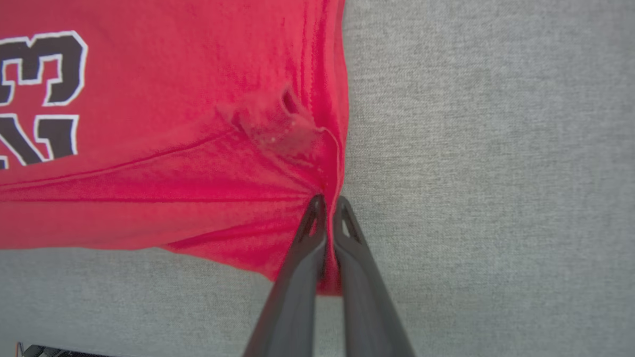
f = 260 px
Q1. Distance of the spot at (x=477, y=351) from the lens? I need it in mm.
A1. Roughly 125 mm.

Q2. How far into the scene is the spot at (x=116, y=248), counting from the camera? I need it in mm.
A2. Close to 142 mm.

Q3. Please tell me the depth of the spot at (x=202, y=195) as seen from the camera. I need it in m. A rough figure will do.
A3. About 0.13 m.

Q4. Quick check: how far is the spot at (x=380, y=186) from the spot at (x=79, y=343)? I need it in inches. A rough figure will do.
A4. My estimate is 8 in.

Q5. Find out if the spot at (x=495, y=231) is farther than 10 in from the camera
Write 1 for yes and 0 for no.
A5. 0

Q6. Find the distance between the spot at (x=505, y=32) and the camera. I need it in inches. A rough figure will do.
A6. The spot at (x=505, y=32) sits about 5 in away.

